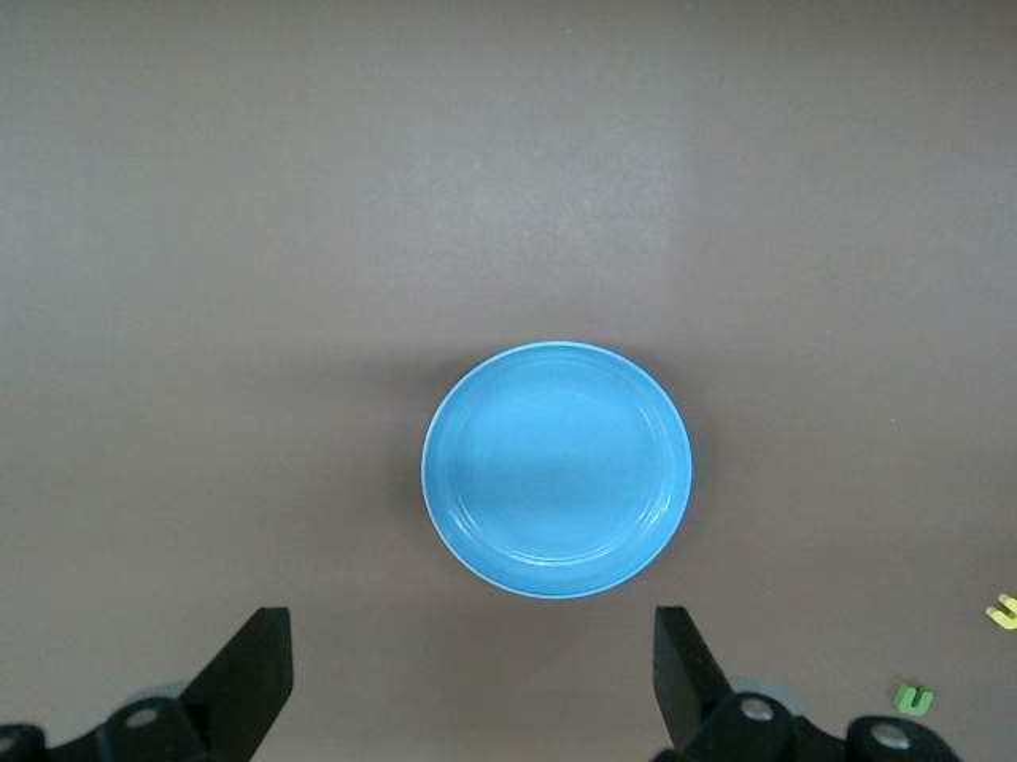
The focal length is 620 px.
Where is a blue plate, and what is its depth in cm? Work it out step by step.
Pixel: (556, 464)
Opposite edges: (421, 469), (690, 469)
Size in the image = 690 − 421 = 269 px
True size ≈ 19.7 cm
Depth = focal length × true size / size in the image = 620 × 19.7 / 269 = 45.4 cm
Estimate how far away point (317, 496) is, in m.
0.482
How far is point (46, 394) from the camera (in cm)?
46.9
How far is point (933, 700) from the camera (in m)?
0.511
